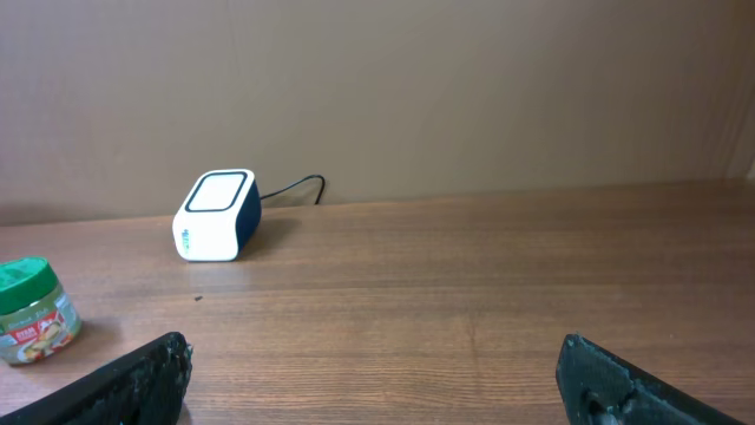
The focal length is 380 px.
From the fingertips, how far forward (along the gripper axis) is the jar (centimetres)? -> about 20.7 cm
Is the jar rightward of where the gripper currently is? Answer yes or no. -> no
